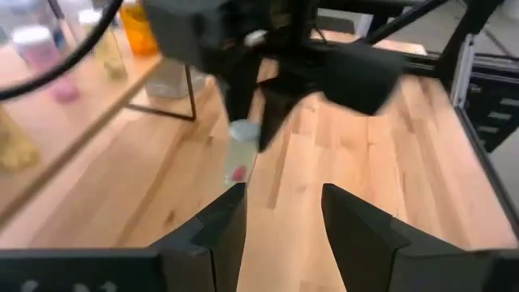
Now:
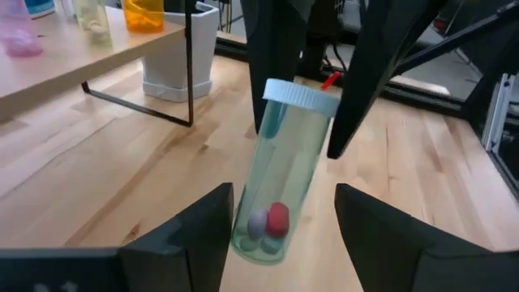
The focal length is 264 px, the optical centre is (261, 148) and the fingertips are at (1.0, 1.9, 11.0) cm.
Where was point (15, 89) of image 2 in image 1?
[72, 137]
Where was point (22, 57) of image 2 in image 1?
[68, 104]
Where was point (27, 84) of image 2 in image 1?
[79, 132]
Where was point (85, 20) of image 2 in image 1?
[104, 57]
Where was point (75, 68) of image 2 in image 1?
[105, 108]
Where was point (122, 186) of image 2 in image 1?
[151, 184]
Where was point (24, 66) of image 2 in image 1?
[71, 111]
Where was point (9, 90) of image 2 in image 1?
[68, 138]
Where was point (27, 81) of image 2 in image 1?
[78, 127]
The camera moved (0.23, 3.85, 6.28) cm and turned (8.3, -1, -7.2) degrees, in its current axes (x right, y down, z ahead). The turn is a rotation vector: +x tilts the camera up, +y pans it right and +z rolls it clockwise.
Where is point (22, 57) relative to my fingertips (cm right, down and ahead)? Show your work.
Match in image 1: (68, 104)
Lens distortion: small
Without the rotation = (68, 104) rotated by (-8.3, 1, 7.2) degrees = (83, 120)
Parallax in y = 120 - 57 = 63 px
Pixels from centre = 120 - 148 = -28 px
Depth = (focal length × move down - pixels from centre × move ahead) / parallax = (264 × 3.85 - (-28) × 6.28) / 63 = (1016.4 - (-175.84)) / 63 = 1192.24 / 63 = 18.9 cm
Right of the camera ≈ -17.4 cm
Down from the camera ≈ -6.6 cm
Offset = (right, down, depth) - fingertips = (-17.4, -6.6, 18.9) - (1.0, 1.9, 11.0) = (-18.4, -8.5, 7.9) cm
Between the fingers? no
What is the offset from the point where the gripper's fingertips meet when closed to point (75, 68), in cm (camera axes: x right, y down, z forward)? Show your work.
Match in image 1: (105, 108)
Lens distortion: small
Without the rotation = (105, 108) rotated by (-8.3, 1, 7.2) degrees = (117, 128)
Parallax in y = 128 - 68 = 60 px
Pixels from centre = 128 - 148 = -20 px
Depth = (focal length × move down - pixels from centre × move ahead) / parallax = (264 × 3.85 - (-20) × 6.28) / 60 = (1016.4 - (-125.6)) / 60 = 1142 / 60 = 19.0 cm
Right of the camera ≈ -13.7 cm
Down from the camera ≈ -5.8 cm
Offset = (right, down, depth) - fingertips = (-13.7, -5.8, 19.0) - (1.0, 1.9, 11.0) = (-14.7, -7.7, 8.0) cm
Between the fingers? no
